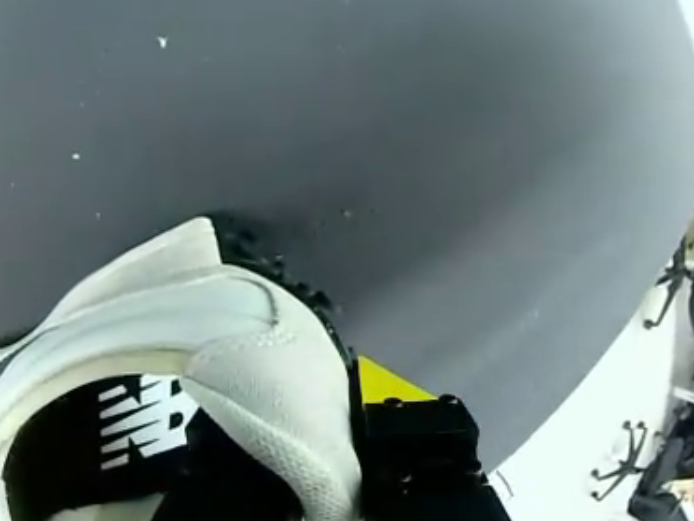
I need to know if the surface at (28, 53) is closer than 240 millimeters to the camera.

yes

What depth would a depth sensor at the camera report for the surface at (23, 150) in millimetres? Tell me briefly.

Around 122 millimeters.

Next, the distance between the surface at (23, 150) and the surface at (599, 452). (Unit: millimetres) Tell me briefly.

I'd say 2841 millimeters.

